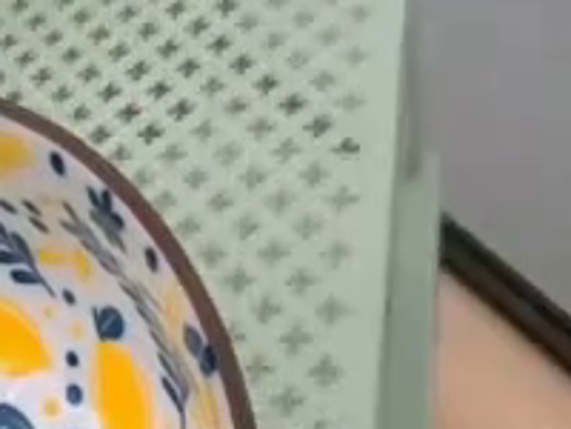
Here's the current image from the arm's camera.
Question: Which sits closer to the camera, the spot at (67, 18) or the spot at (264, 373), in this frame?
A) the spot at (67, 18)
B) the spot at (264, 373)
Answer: B

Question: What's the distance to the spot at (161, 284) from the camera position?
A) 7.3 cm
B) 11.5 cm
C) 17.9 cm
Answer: B

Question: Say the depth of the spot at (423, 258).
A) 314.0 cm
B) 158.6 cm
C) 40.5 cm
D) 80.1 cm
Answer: C

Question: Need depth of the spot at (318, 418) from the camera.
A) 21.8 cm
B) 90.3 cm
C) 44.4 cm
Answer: A

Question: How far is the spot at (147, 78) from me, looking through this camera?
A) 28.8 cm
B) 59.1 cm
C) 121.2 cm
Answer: A

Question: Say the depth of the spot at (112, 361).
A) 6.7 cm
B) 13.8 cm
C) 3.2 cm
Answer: B

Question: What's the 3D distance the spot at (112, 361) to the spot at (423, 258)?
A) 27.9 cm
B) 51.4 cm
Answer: A

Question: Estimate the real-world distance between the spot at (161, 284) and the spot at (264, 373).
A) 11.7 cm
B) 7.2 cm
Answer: A

